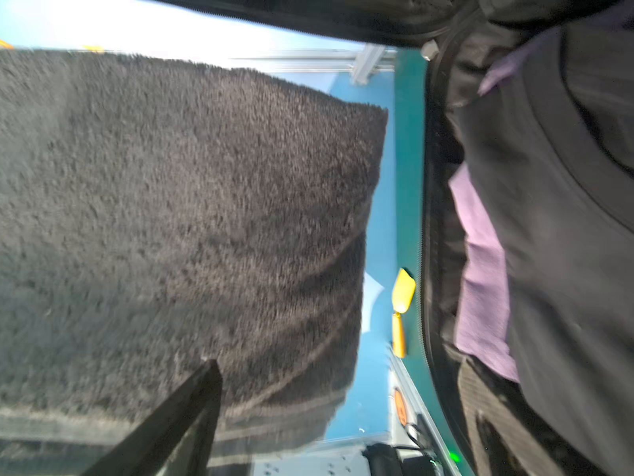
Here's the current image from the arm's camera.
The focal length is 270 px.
<question>How far back from the lens is point (87, 140)? Reply in plain English.</question>
<answer>Point (87, 140) sits 118 mm from the camera.</answer>
<question>How far does point (617, 77) sit from point (373, 454)? Reply in plain English.</question>
<answer>The distance of point (373, 454) from point (617, 77) is about 583 mm.</answer>
<question>point (499, 331) or point (218, 373) nearer to camera
Reply in plain English.</question>
<answer>Comparing how far point (499, 331) and point (218, 373) are from the camera, the nearer is point (218, 373).</answer>
<question>i need the depth for point (522, 231)
Reply in plain English.</question>
<answer>From the look of it, point (522, 231) is 173 mm from the camera.</answer>
